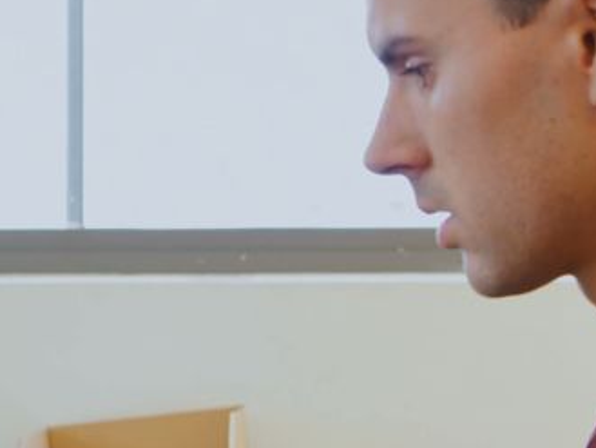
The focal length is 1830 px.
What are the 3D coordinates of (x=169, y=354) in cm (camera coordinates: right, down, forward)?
(-20, 20, 284)

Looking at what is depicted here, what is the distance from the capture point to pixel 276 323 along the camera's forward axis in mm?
2873

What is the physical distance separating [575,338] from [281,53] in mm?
675

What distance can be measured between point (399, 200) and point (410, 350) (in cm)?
33

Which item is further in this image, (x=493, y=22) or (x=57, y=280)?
(x=57, y=280)

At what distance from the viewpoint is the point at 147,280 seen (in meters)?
2.86

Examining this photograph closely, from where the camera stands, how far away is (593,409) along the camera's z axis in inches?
115

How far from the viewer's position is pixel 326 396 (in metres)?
2.87

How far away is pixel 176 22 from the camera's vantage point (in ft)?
9.99

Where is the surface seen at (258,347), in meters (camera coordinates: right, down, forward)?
(-0.06, 0.19, 2.86)

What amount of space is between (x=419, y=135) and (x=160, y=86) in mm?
1906

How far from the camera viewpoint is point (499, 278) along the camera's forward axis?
1.15 metres

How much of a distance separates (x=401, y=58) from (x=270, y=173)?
6.31 ft

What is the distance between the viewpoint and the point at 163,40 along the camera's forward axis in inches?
120

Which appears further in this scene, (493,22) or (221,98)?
(221,98)

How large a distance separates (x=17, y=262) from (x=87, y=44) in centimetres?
38

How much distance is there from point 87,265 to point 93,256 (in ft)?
0.07

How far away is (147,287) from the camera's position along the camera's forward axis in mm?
2846

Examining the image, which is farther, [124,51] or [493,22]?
[124,51]

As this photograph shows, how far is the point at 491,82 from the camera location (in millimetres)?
1102

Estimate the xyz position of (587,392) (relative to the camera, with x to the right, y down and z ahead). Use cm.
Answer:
(45, 27, 291)
